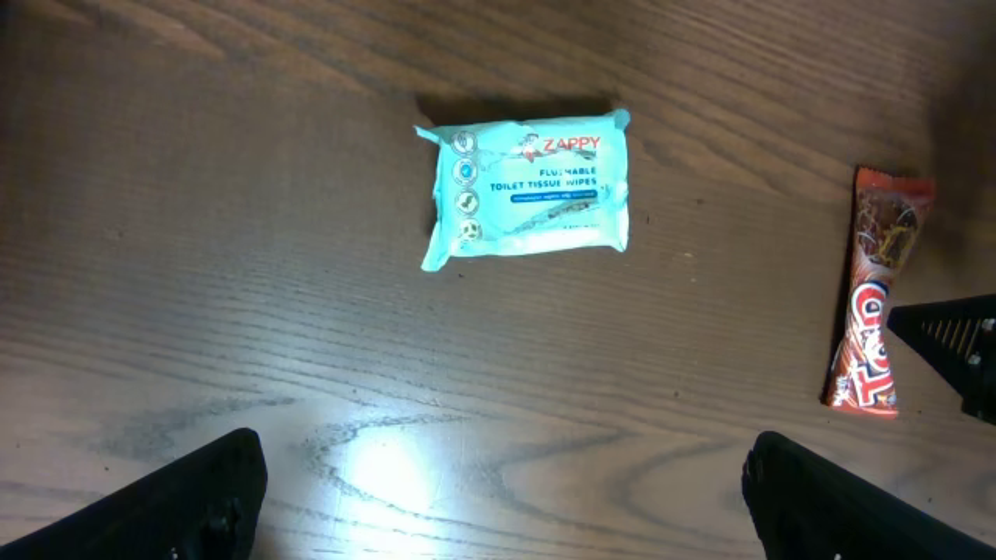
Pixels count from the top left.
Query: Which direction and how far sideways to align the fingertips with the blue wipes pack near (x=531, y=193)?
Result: 0.7 inches to the right
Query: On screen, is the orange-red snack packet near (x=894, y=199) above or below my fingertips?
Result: above
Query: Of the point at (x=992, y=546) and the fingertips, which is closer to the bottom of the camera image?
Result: the point at (x=992, y=546)
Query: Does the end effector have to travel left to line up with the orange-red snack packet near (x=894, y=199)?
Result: no
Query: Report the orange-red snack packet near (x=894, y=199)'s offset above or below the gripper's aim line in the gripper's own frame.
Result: 1.4 inches down
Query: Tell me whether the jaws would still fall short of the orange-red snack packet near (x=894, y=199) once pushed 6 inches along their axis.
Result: yes
